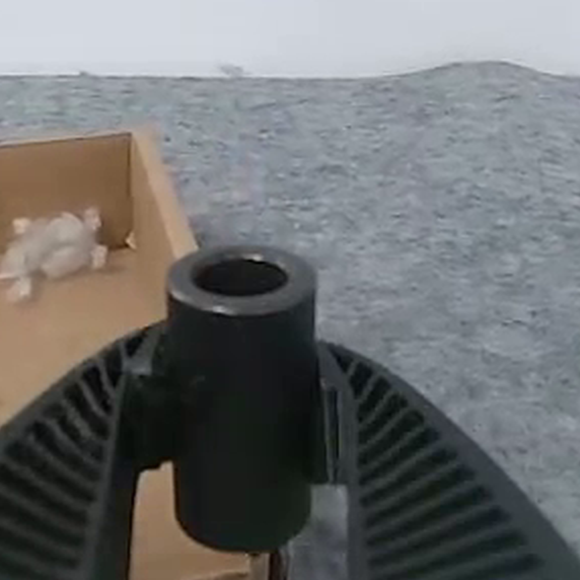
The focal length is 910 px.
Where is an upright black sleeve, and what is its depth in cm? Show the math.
Pixel: (242, 327)
Endpoints: (241, 246), (241, 550)
Apparent span = 550 − 246 = 304 px
Real span ≈ 4.0 cm
Depth = focal length × real span / apparent span = 910 × 4.0 / 304 = 12.0 cm
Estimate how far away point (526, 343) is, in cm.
24.8
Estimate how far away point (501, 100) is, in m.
0.39
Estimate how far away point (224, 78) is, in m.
0.43
